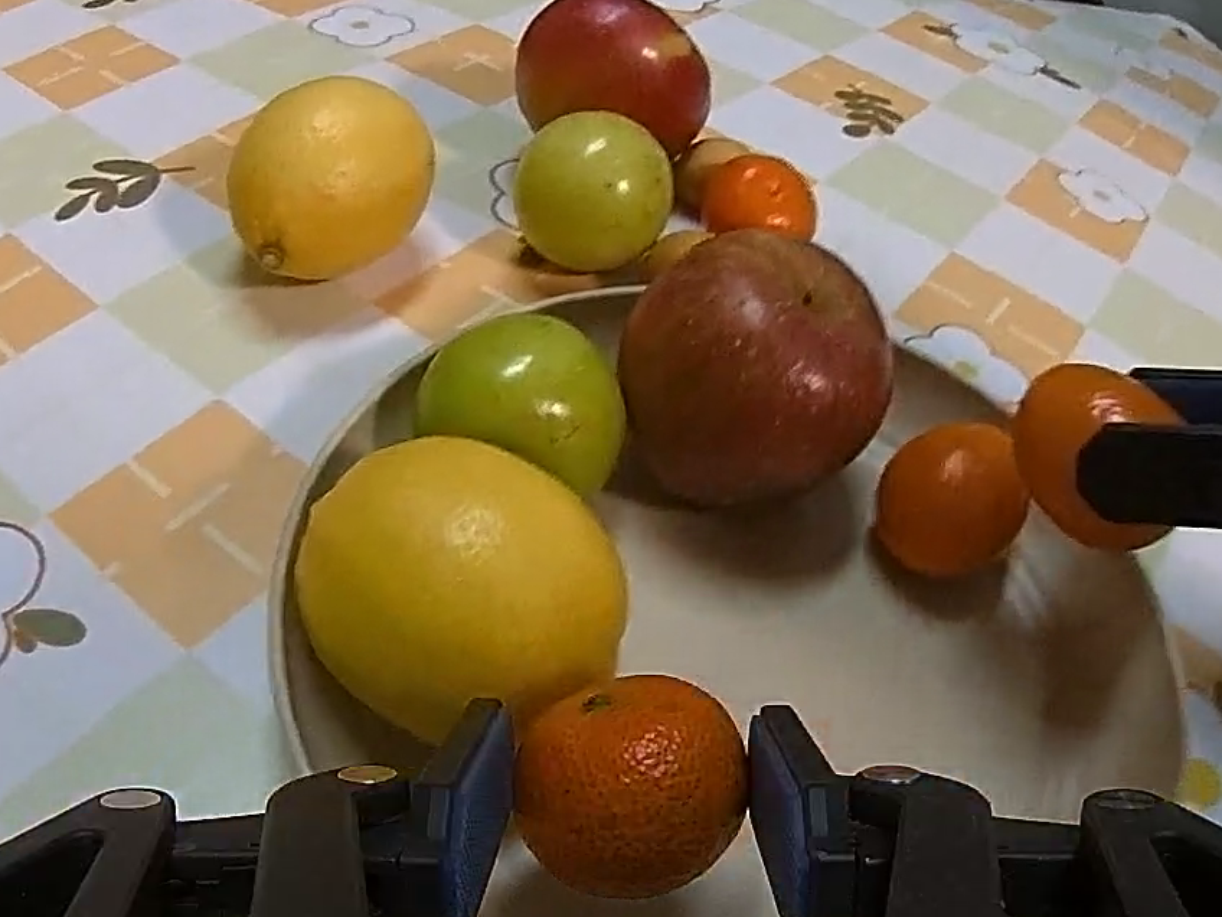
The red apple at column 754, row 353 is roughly 6 centimeters across.
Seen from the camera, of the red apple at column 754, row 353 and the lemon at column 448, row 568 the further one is the red apple.
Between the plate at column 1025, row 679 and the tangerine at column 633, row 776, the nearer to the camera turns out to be the tangerine.
